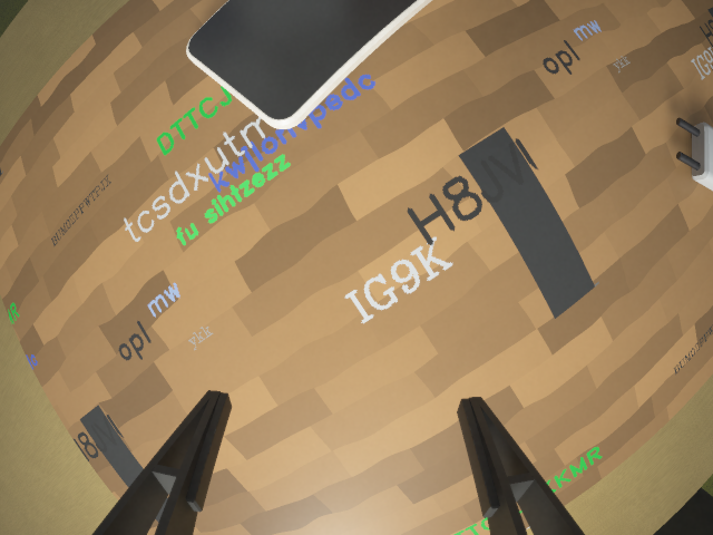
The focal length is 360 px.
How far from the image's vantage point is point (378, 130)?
0.14 metres

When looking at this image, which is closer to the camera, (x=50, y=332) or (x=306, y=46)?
(x=306, y=46)

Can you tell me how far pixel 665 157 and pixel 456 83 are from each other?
4.53 inches

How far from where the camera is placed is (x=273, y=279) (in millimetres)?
143

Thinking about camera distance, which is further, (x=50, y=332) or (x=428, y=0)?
(x=50, y=332)

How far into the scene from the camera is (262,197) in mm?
141

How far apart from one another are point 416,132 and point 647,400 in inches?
6.97

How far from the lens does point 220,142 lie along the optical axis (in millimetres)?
140

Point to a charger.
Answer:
[699, 152]

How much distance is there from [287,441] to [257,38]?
176 millimetres

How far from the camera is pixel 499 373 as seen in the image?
0.14m

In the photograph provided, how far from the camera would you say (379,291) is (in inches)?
5.54

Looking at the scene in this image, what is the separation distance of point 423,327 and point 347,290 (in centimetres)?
3.4

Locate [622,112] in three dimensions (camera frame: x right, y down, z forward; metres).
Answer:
(0.126, -0.074, 0.129)

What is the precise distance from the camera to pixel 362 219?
13.9 cm

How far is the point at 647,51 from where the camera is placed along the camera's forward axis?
0.411 feet

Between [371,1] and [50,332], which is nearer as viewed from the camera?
[371,1]

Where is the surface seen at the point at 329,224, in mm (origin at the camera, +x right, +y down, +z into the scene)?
(-11, -17, 140)
